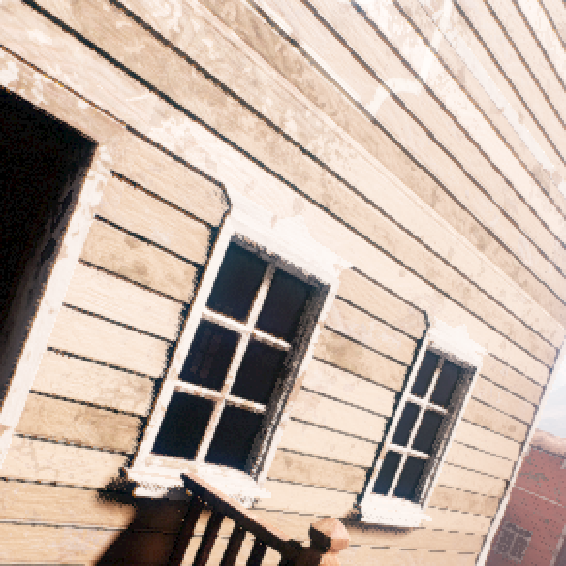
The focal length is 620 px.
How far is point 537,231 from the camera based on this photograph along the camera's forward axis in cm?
559

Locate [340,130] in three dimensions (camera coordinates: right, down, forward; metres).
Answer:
(0.37, -0.87, 3.97)

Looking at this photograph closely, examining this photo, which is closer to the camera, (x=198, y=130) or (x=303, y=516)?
(x=198, y=130)

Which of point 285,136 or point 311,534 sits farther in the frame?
point 285,136

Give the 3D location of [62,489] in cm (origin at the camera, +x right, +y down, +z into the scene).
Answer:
(-110, 105, 316)

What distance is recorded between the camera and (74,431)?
124 inches

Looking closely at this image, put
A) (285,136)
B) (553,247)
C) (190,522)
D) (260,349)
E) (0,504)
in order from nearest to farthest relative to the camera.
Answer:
(0,504)
(190,522)
(285,136)
(553,247)
(260,349)

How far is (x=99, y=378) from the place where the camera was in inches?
126

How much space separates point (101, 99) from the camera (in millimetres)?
3068

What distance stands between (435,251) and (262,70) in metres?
1.86

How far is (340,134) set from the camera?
394 centimetres

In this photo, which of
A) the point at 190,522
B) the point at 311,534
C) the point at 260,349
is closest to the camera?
the point at 311,534

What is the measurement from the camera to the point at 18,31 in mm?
2850

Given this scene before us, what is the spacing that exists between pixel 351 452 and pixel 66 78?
2.90 metres

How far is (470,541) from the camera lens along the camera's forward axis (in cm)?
585

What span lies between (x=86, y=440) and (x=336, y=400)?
174 centimetres

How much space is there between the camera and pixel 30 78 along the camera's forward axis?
278cm

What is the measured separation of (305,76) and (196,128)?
763 millimetres

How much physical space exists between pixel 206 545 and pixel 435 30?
3504mm

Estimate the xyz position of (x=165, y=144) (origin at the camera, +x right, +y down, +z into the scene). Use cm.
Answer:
(-53, -62, 327)

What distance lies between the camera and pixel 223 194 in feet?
11.6

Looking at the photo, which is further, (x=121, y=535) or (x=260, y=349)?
(x=260, y=349)

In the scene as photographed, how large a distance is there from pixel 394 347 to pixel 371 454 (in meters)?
0.85
